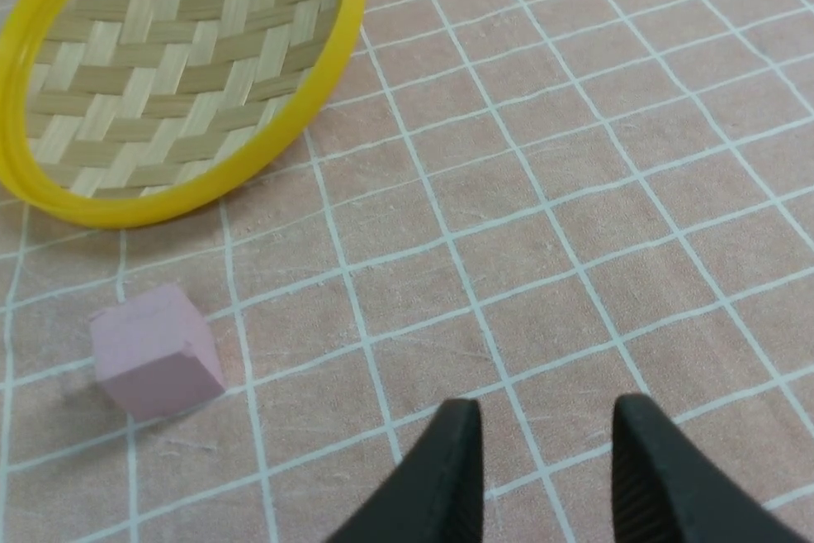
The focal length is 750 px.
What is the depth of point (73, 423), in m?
0.300
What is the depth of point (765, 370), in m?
0.283
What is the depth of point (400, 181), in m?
0.366
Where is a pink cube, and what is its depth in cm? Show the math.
Position in the image: (160, 376)
Edges: (130, 299), (178, 413)
Span in pixels = sqrt((178 - 130)^2 + (413 - 299)^2) = 124 px
Physical span ≈ 4.8 cm
Depth = focal length * physical span / span in pixels = 750 * 4.8 / 124 = 29.0 cm
